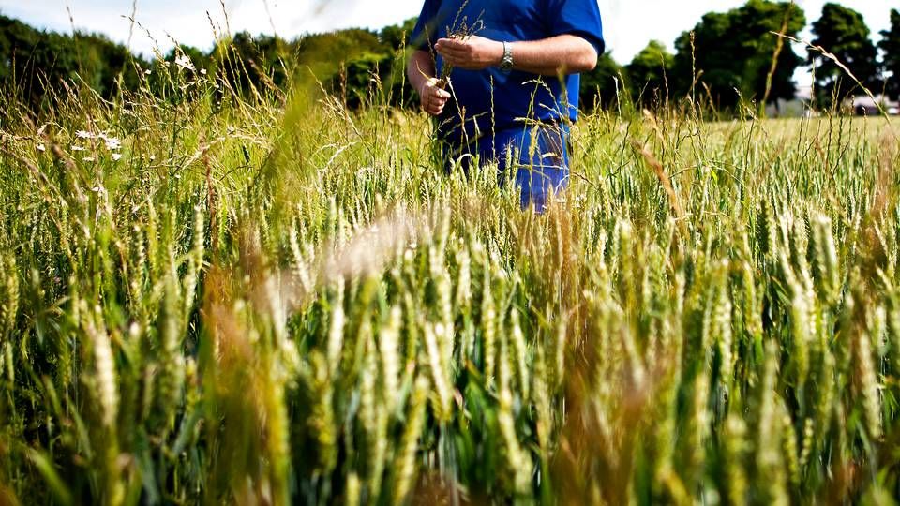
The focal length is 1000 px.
**Estimate how far from the lens the blue trousers is.
[a] 10.6 ft
[b] 6.5 ft**
a

